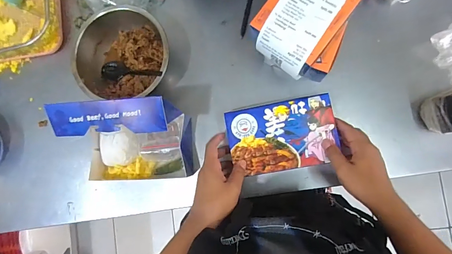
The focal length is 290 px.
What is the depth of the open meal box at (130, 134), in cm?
47.7
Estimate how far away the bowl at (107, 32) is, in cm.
51.9
